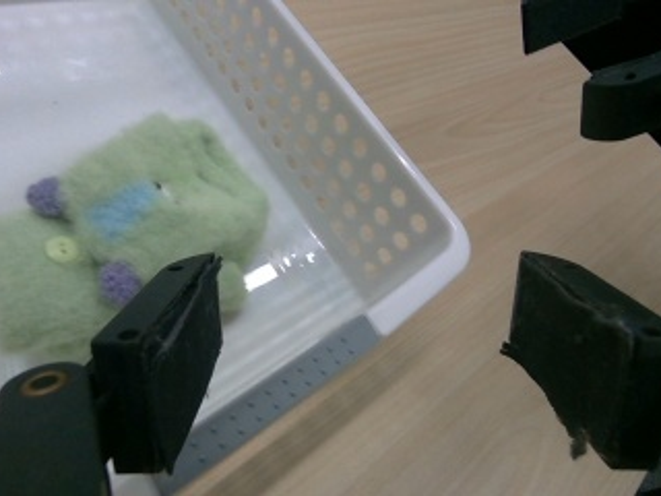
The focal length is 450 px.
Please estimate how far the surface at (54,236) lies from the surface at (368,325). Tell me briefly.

Somewhere around 12.4 cm.

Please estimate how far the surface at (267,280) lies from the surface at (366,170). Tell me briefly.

Somewhere around 7.7 cm.

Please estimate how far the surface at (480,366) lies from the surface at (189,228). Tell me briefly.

Somewhere around 18.2 cm.

